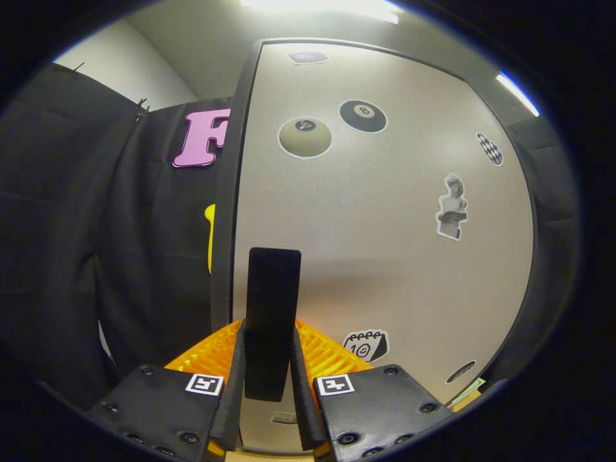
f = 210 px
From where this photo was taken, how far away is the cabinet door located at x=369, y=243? 15.0 cm
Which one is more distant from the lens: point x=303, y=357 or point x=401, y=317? Point x=401, y=317
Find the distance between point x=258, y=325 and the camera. 10.7 cm
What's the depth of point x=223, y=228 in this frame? 14.0 cm
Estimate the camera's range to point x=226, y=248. 13.6 cm
